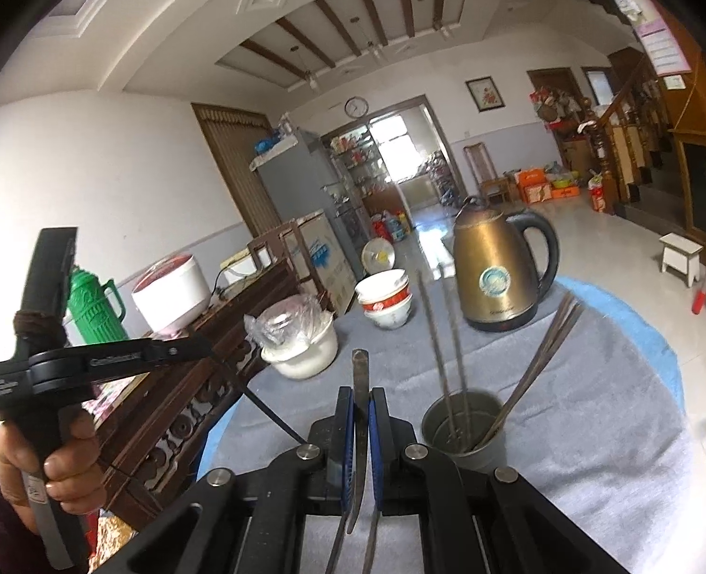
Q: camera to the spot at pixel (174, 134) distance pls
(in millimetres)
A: 1908 mm
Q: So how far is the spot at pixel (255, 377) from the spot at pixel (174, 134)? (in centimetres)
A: 235.5 cm
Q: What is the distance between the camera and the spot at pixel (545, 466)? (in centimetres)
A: 21.4 cm
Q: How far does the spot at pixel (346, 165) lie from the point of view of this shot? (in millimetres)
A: 4459 mm
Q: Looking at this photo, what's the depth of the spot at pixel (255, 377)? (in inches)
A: 27.9 in
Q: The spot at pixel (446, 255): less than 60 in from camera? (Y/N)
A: N
